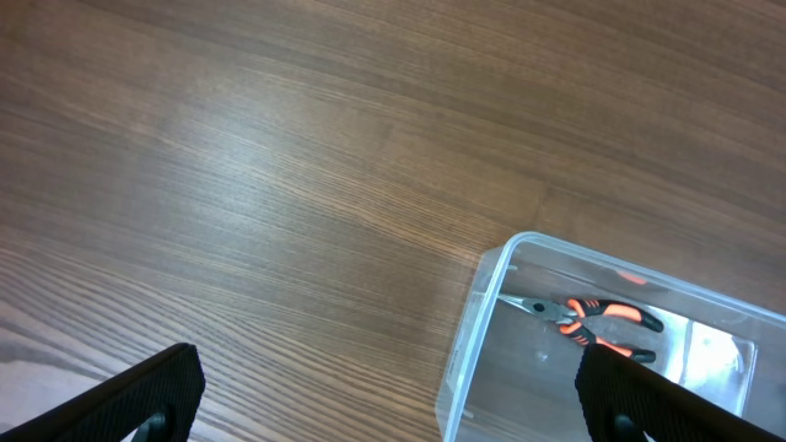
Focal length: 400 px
> Tell me whether the pliers is left or right of the end effector.
Right
> How far must the end effector move forward until its tips are level with the pliers?
About 23.1 centimeters
